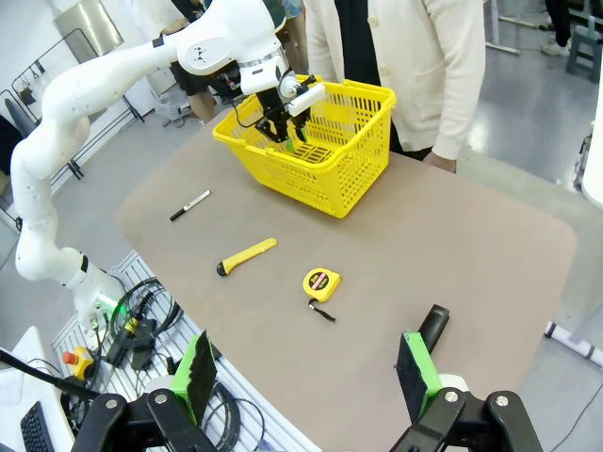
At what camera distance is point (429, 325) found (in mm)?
493

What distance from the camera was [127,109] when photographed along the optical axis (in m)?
3.958

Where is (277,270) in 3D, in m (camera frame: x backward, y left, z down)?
(-0.695, 0.050, 0.075)

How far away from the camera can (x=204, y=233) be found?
83.2 cm

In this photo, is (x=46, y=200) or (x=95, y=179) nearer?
(x=46, y=200)

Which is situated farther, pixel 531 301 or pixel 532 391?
pixel 532 391

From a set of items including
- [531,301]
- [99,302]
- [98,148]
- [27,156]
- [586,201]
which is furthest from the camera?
[98,148]

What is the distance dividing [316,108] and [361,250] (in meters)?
0.382

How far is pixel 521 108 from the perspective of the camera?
2.015 metres

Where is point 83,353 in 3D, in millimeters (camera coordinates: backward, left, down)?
(-832, 652, 358)

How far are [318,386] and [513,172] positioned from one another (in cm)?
180.6

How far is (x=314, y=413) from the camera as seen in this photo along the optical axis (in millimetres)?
500

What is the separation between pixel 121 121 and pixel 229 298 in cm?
427.6

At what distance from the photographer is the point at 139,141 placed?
3473 millimetres

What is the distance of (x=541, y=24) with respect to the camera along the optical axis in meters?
2.664

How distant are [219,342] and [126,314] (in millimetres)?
460

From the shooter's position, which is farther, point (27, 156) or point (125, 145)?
point (125, 145)

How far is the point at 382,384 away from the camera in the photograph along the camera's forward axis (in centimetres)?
49.6

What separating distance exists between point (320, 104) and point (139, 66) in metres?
0.432

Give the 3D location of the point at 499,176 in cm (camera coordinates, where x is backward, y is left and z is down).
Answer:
(-173.6, -114.3, -33.1)

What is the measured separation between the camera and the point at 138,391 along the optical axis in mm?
768

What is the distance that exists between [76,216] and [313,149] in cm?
318.0

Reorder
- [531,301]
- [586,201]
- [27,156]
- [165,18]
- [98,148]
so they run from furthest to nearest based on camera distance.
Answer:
[98,148]
[165,18]
[586,201]
[27,156]
[531,301]
